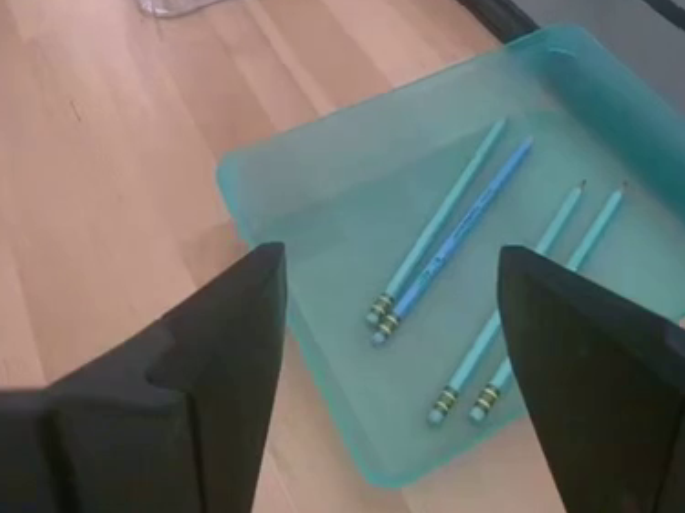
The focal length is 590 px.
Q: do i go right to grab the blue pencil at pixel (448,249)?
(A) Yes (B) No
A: A
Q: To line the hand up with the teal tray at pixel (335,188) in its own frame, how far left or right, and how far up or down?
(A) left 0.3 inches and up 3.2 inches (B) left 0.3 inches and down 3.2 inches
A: B
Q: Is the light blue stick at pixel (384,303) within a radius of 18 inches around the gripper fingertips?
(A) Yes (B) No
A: A
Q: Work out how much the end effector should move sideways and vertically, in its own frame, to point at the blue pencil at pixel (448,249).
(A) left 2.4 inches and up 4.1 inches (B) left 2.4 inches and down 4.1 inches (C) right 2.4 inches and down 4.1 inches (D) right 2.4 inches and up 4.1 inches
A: C
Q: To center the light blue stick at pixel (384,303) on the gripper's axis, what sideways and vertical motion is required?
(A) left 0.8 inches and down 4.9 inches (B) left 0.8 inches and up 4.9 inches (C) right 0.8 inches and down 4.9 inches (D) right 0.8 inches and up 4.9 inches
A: C
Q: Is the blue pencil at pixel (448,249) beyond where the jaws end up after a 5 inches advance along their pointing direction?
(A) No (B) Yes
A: B
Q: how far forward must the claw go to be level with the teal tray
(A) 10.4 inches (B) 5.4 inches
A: A
